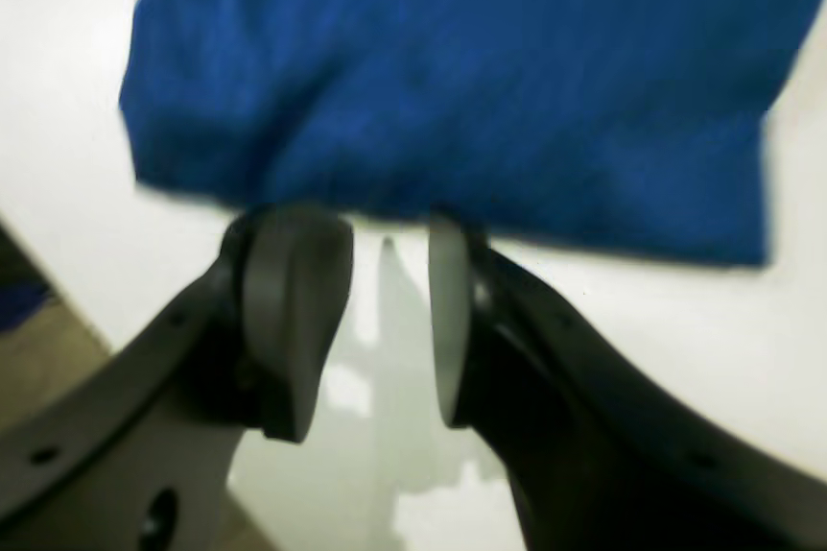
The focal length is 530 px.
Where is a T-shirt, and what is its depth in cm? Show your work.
Pixel: (476, 71)
Edge pixels: (135, 18), (776, 95)
Apparent span = √((776 − 135)² + (95 − 18)²) = 646 px
True span ≈ 21.5 cm
Depth = focal length × true span ÷ apparent span = 530 × 21.5 ÷ 646 = 17.6 cm
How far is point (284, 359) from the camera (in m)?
0.087
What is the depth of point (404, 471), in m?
0.204
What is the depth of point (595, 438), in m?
0.063
